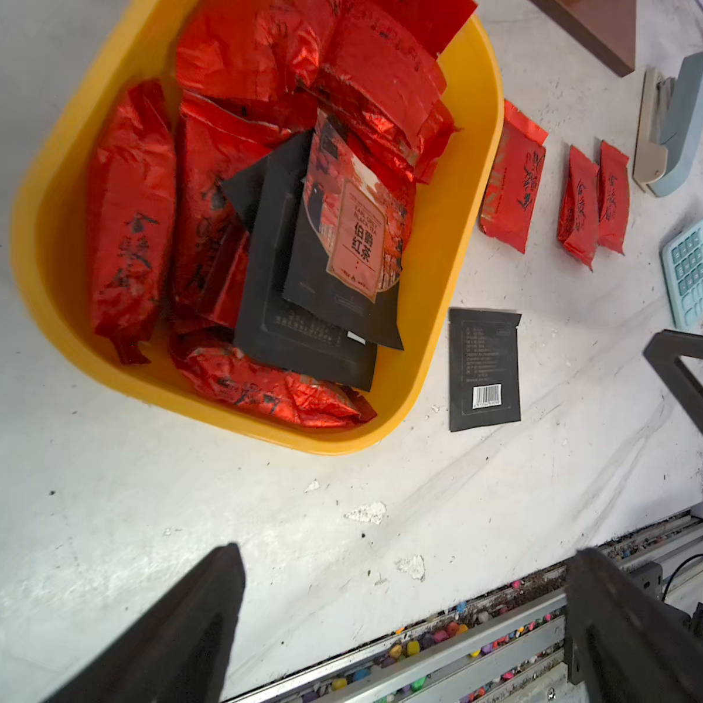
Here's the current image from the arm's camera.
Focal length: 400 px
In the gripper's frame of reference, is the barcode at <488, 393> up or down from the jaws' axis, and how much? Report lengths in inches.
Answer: 3.5 in down.
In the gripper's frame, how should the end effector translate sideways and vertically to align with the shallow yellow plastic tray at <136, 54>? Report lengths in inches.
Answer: 3.8 in to the left and 4.4 in up.
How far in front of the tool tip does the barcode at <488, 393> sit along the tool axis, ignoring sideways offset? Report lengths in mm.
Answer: Around 210 mm.
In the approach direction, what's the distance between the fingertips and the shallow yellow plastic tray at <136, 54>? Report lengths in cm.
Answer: Around 10.4 cm.
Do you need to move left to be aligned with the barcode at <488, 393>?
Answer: Nope.
